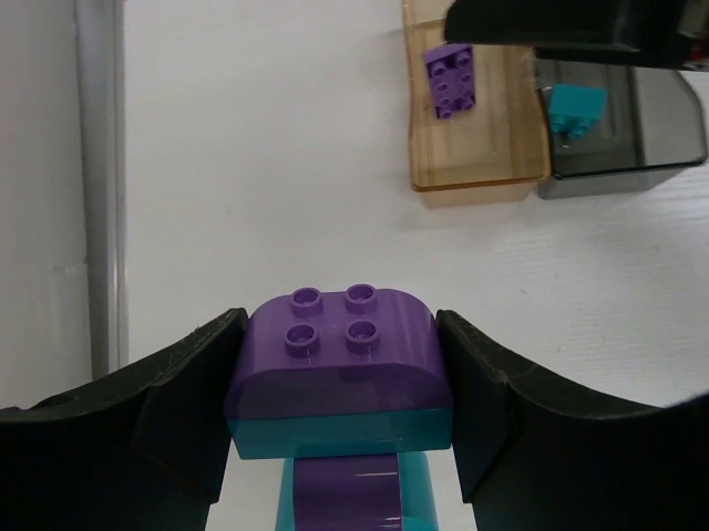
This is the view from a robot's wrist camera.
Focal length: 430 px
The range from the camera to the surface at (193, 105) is 0.382 metres.
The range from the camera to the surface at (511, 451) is 0.078 metres.
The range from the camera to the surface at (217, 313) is 0.357 metres.
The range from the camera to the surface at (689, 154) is 0.234 metres.
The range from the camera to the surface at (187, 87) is 0.385 metres.
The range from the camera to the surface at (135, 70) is 0.401 metres.
